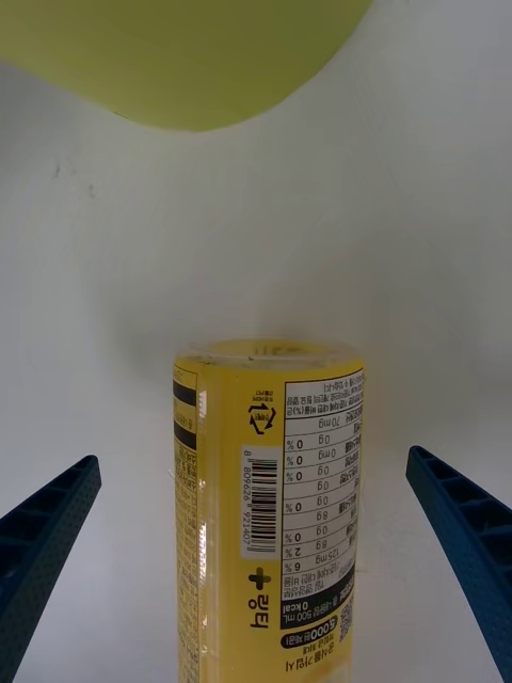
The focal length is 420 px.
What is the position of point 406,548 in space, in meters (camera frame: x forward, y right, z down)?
(0.166, 0.062, 0.081)

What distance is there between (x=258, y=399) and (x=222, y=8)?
10.0 centimetres

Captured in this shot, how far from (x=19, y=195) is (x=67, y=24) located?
0.14 meters

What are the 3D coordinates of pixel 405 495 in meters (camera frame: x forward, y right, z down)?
(0.164, 0.061, 0.059)

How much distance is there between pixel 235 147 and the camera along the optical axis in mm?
170

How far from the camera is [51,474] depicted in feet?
0.72

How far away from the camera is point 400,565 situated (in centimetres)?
16.8

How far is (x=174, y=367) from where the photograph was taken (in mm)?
132

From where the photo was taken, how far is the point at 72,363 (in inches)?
8.19

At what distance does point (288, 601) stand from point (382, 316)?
0.333 ft

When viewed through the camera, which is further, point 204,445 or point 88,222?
point 88,222

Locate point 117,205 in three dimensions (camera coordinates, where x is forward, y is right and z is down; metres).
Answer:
(0.190, -0.061, -0.063)

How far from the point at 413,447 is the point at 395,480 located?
2.9cm

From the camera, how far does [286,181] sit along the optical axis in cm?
16.5

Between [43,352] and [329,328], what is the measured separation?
145 millimetres

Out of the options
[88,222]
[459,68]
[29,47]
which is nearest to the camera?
[29,47]

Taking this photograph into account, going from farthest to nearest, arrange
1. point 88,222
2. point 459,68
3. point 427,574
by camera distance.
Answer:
point 88,222, point 427,574, point 459,68

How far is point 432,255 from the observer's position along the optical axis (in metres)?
0.15

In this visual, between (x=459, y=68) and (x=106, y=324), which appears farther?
(x=106, y=324)

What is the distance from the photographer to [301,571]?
11.9cm

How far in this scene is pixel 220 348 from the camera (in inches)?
7.00

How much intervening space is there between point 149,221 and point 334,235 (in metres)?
0.08

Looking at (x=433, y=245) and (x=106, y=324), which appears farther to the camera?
(x=106, y=324)
